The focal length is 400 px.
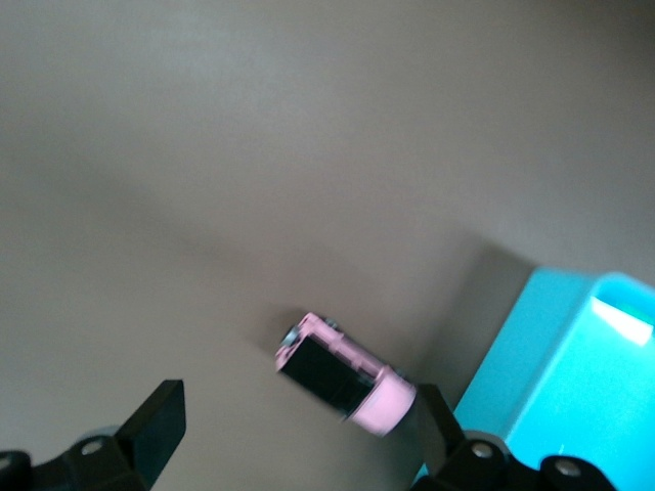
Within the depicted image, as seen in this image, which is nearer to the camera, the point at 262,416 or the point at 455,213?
the point at 455,213

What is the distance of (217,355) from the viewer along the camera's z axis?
14.60 inches

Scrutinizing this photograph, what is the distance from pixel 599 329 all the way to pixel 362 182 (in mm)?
258

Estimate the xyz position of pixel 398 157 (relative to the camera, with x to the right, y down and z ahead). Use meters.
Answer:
(0.060, -0.079, 0.348)

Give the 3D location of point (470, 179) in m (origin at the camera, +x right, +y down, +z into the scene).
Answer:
(0.124, -0.060, 0.349)

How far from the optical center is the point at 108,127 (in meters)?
0.349

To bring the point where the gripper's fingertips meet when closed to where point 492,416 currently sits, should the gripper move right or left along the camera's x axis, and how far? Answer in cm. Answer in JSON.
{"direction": "right", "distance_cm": 13.6}

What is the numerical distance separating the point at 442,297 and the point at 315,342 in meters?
0.131

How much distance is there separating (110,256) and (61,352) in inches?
4.19

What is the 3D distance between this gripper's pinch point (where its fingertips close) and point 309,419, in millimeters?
238

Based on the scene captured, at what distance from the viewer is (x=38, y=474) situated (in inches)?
4.00

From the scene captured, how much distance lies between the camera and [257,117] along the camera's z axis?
34.6 cm

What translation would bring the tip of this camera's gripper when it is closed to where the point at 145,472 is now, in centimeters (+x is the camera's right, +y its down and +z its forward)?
(-4.4, 0.8, -4.6)

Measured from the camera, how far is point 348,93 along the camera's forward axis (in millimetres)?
342

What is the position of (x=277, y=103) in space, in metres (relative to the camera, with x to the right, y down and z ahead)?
(-0.046, -0.125, 0.344)

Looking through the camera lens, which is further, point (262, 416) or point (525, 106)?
point (262, 416)

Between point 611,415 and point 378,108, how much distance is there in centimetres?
36.1

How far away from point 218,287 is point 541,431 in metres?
0.335

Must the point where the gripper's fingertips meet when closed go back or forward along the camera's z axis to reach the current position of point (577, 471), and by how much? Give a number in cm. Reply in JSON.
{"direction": "back", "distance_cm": 7.1}

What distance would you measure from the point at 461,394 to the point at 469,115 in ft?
0.839

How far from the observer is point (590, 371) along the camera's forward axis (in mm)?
368

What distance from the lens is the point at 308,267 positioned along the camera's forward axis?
0.360m

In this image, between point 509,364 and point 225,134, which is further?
point 225,134

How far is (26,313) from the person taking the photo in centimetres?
36.9

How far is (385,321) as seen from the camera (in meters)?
0.365
